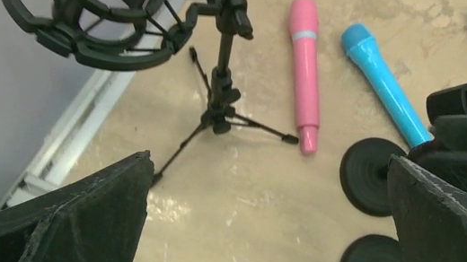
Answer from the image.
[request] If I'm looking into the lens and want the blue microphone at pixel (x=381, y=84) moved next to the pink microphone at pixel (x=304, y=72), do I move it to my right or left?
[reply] right
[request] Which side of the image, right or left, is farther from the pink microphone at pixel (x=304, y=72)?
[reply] left
